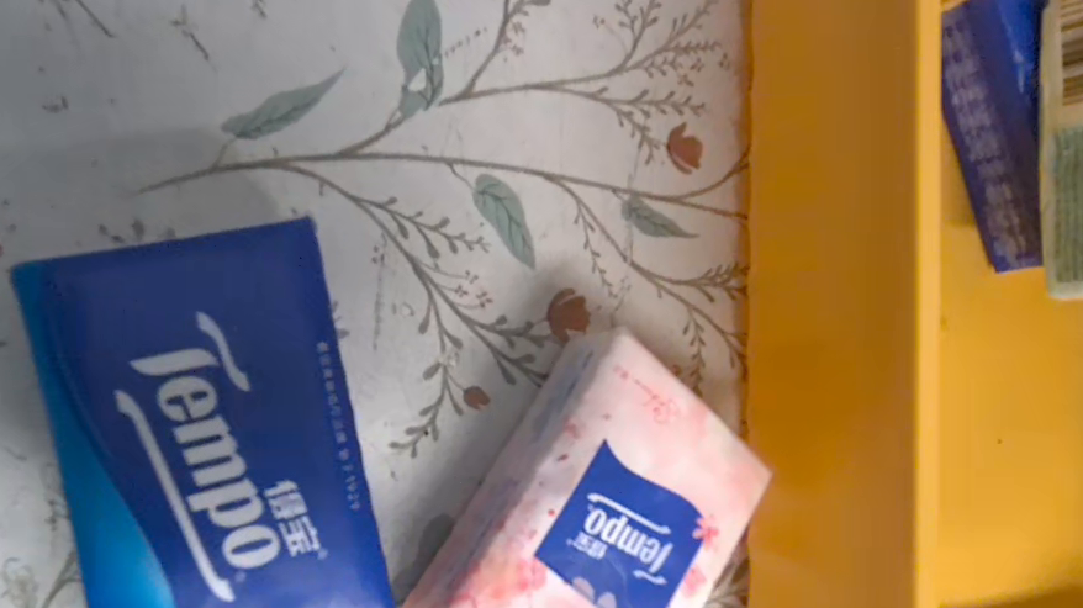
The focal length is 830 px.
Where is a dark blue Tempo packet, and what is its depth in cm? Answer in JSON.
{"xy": [185, 340], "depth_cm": 14.3}
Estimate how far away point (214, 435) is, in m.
0.144
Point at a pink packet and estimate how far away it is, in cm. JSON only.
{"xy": [555, 603], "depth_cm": 16.7}
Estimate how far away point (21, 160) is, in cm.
15.9
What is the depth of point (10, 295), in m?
0.158
